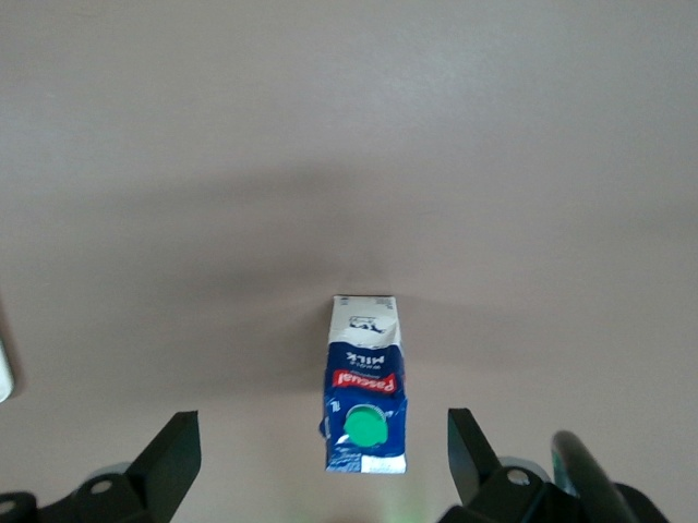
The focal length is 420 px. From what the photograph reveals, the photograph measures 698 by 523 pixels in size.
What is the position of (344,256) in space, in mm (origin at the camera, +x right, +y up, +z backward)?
(-9, 8, -511)

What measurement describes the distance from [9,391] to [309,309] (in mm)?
427

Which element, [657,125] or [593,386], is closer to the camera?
[657,125]

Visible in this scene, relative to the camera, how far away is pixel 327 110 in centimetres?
45.8

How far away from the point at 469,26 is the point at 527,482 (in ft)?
1.474

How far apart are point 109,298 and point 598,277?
61.1 cm

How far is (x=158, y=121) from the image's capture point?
1.519ft

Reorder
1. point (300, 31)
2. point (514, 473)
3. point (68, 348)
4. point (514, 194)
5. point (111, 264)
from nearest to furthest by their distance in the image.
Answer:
point (514, 473), point (300, 31), point (514, 194), point (111, 264), point (68, 348)

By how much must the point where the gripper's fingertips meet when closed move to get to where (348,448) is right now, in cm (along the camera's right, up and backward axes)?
(0.8, -9.6, -19.0)

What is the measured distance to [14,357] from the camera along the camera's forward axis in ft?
1.834

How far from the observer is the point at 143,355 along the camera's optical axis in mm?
557

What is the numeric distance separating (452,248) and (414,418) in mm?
249

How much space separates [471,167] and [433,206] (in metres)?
0.061

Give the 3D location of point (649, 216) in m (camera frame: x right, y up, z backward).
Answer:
(0.350, 0.055, -0.491)

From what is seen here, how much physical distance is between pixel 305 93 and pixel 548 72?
0.258 metres

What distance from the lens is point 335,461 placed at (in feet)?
1.184

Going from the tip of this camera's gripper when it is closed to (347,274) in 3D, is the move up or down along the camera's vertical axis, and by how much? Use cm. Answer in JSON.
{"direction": "up", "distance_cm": 4.6}

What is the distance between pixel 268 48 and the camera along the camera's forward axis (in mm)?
439

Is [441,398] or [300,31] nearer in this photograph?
[300,31]

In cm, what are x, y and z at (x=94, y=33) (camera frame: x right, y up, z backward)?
(-26.8, 24.0, -43.6)

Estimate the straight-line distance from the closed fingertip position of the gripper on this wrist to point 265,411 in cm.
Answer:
45.8

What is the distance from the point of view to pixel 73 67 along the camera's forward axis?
446 millimetres

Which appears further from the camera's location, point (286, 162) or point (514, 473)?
point (286, 162)

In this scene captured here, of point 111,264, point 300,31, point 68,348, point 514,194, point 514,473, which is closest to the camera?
point 514,473

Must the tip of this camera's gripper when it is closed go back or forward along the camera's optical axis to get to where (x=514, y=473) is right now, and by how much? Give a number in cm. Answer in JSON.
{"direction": "back", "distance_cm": 6.1}

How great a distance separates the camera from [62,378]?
0.570 metres

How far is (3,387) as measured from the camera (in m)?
0.563
